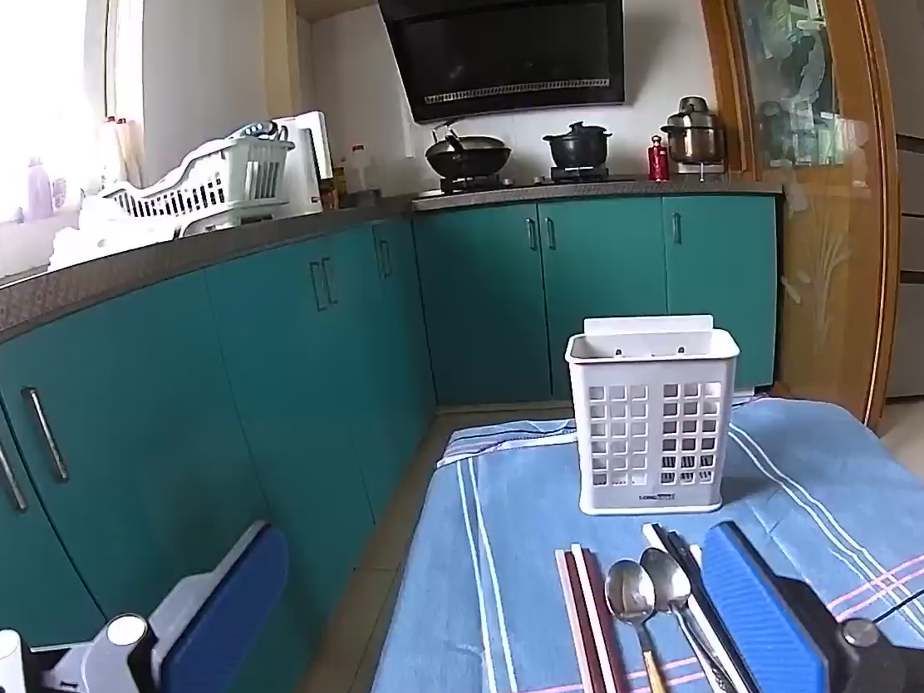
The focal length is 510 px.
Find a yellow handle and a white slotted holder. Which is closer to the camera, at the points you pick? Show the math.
Yellow handle: at (646, 649), depth ≈ 30.8 cm
White slotted holder: at (651, 425), depth ≈ 42.4 cm
Comparison: 30.8 < 42.4
Closer: yellow handle
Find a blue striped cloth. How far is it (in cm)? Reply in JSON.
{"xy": [848, 482], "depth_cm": 43.2}
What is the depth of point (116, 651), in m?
0.061
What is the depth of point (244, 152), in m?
0.817
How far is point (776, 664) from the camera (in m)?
0.072
